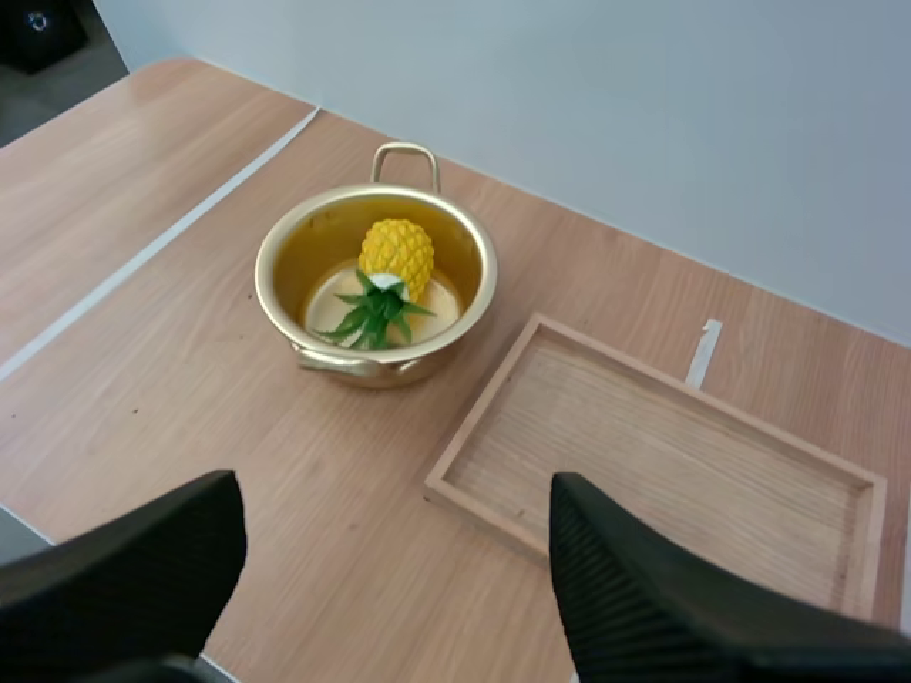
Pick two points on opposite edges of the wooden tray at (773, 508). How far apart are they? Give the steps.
True size ≈ 26.0 cm
Opposite edges: (474, 406), (873, 596)
Size in pixels = √((873 − 474)² + (596 − 406)²) = 442 px
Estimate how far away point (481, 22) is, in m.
0.43
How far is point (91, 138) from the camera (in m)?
0.55
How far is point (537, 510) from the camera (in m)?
0.35
